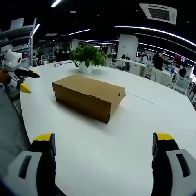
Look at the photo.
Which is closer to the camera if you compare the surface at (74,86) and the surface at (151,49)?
Looks like the surface at (74,86).
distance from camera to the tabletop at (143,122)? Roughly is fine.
Its depth is about 31 centimetres.
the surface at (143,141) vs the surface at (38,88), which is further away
I think the surface at (38,88).
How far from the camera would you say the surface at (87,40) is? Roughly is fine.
The camera is 527 centimetres from the surface at (87,40).
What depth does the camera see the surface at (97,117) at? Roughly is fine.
Looks like 31 centimetres.
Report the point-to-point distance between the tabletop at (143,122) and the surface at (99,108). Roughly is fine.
Straight line: 20 centimetres.
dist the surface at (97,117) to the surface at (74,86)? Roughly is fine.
Roughly 15 centimetres in a straight line.
